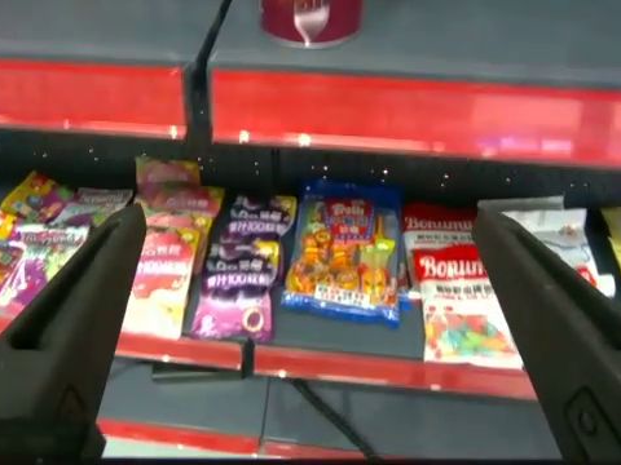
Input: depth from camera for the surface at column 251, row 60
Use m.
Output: about 0.23 meters
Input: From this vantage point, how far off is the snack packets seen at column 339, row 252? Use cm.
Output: about 60 centimeters
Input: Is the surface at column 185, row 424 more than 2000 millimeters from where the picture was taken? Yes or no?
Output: no
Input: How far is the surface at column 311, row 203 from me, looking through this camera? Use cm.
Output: about 65 centimeters
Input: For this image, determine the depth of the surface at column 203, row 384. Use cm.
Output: about 87 centimeters
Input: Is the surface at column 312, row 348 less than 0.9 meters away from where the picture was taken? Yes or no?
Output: yes
